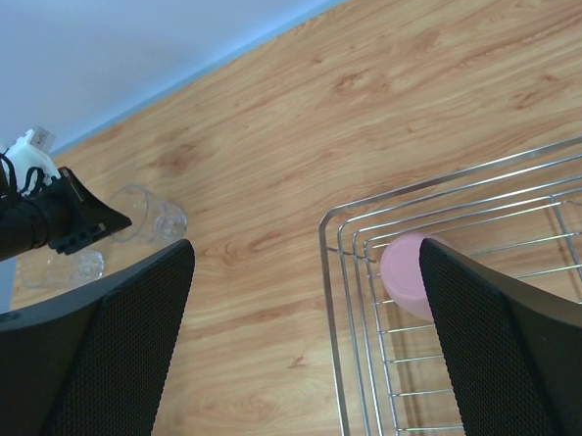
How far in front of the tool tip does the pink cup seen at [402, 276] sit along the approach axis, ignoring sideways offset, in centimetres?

approx. 6.4 centimetres

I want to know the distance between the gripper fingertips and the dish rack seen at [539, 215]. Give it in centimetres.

approx. 33.3 centimetres

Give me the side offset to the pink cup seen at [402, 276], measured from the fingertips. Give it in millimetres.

right by 73 millimetres

